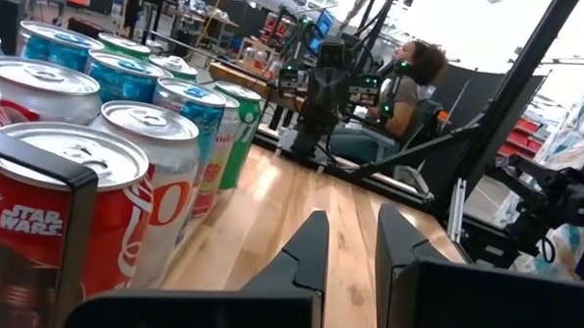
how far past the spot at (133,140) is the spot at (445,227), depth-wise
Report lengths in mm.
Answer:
by 575 mm
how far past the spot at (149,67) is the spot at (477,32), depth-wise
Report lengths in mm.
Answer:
by 3975 mm
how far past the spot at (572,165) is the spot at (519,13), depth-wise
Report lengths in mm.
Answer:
by 1881 mm
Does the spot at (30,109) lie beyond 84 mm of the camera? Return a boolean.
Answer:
true
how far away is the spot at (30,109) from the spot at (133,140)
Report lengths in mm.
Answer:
Around 59 mm, point to point.
